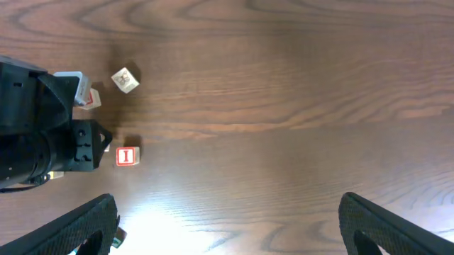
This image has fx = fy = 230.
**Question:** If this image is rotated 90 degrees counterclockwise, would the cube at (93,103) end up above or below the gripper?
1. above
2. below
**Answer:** 2

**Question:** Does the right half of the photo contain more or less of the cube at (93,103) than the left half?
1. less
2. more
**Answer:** 1

